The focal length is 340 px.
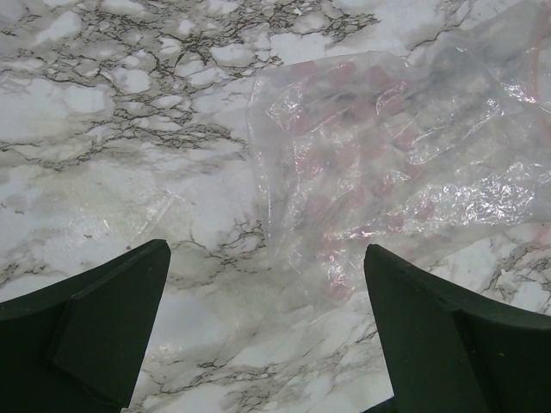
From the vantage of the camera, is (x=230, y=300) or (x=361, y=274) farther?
(x=361, y=274)

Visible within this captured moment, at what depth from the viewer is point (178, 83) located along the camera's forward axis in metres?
0.303

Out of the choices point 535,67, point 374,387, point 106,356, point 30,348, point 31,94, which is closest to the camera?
point 30,348

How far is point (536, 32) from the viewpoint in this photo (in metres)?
0.410

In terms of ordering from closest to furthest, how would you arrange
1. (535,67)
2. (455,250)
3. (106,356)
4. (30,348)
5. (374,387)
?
(30,348) < (106,356) < (374,387) < (455,250) < (535,67)

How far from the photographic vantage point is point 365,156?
1.127 feet

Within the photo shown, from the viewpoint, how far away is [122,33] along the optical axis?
0.294 m

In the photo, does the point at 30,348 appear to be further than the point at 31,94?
No

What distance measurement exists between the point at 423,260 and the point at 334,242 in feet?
0.335

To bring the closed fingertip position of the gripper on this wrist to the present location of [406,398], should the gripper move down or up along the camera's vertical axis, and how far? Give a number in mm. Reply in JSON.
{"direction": "down", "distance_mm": 38}

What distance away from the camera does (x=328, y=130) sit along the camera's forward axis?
1.100 feet

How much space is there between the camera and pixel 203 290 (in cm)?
29.7

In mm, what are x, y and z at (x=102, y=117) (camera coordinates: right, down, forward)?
(-150, -80, 286)

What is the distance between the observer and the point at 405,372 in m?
0.101

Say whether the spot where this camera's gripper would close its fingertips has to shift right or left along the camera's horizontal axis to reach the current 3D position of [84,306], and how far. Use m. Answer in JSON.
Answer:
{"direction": "left", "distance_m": 0.043}

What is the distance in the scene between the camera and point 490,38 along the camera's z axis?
0.392 metres

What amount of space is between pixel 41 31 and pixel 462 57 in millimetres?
421

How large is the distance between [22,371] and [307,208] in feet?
0.897

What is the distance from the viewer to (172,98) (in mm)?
301

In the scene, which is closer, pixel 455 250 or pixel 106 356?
pixel 106 356

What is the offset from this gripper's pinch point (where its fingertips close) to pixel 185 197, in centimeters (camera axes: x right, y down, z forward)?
(-7.5, -3.0, 14.9)

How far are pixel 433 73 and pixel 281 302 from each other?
29.7cm

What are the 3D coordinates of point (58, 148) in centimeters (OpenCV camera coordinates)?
(-18.2, -5.2, 27.6)

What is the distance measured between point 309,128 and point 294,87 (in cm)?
4.3

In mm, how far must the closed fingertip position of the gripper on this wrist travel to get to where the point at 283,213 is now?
171

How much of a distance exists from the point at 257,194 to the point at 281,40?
0.154 m

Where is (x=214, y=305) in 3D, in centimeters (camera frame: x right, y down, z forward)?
(-5.6, 8.4, 29.9)
